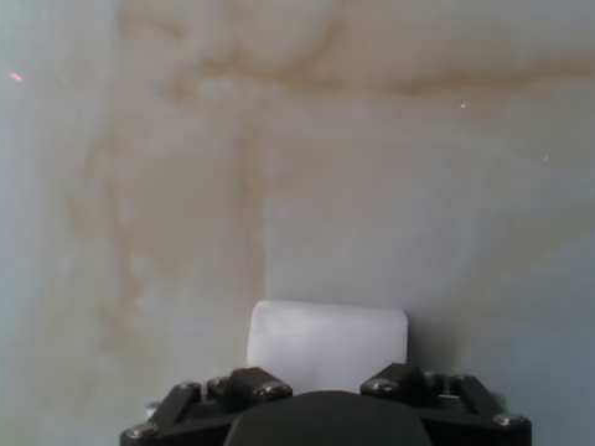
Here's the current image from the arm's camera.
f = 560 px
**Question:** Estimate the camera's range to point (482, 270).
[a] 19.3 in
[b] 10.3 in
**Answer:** b

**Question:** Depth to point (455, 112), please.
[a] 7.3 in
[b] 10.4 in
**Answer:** b

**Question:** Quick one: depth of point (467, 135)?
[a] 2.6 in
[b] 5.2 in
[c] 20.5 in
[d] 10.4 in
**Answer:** d

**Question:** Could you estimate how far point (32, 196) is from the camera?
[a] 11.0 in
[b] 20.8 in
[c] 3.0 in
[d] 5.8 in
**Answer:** a

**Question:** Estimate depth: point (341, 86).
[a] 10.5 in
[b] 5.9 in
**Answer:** a

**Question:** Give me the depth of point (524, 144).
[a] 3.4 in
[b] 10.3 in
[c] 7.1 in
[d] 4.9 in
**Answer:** b

